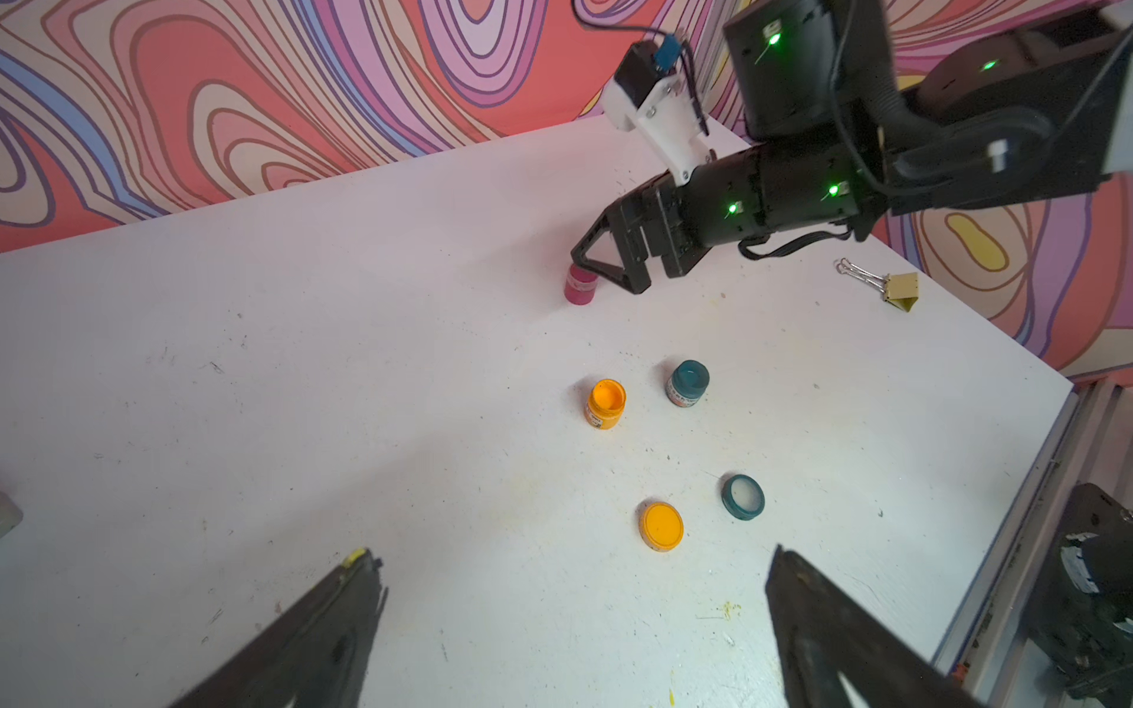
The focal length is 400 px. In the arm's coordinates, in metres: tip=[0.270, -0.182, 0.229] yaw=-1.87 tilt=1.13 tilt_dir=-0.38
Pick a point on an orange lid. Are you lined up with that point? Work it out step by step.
Orange lid: at (662, 527)
Where the gripper would land if lowered straight down: (515, 637)
Offset right in the picture ≈ 0.108 m
Offset up in the picture ≈ 0.066 m
Picture right, in the arm's axes = (cos(yaw), sin(yaw)) = (cos(-1.87), sin(-1.87)) = (-0.295, -0.956)
Picture up, in the arm's axes = (-sin(yaw), cos(yaw)) = (0.956, -0.295)
Move = offset right · picture right + offset up · picture up = 0.108 · (-0.295, -0.956) + 0.066 · (0.956, -0.295) = (0.031, -0.123) m
New position = tip + move = (0.270, -0.182) + (0.031, -0.123) = (0.301, -0.305) m
Distance to move = √(0.031² + (-0.123)²) = 0.127 m
Lined up (within 0.02 m)? 0.127 ≥ 0.02, so no
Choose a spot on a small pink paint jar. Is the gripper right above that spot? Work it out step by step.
Small pink paint jar: at (580, 286)
Where the gripper would land if lowered straight down: (515, 637)
Offset right in the picture ≈ 0.044 m
Offset up in the picture ≈ 0.281 m
Picture right, in the arm's axes = (cos(yaw), sin(yaw)) = (cos(-1.87), sin(-1.87)) = (-0.295, -0.956)
Picture up, in the arm's axes = (-sin(yaw), cos(yaw)) = (0.956, -0.295)
Move = offset right · picture right + offset up · picture up = 0.044 · (-0.295, -0.956) + 0.281 · (0.956, -0.295) = (0.256, -0.125) m
New position = tip + move = (0.270, -0.182) + (0.256, -0.125) = (0.526, -0.307) m
Distance to move = √(0.256² + (-0.125)²) = 0.285 m
Lined up (within 0.02 m)? 0.285 ≥ 0.02, so no
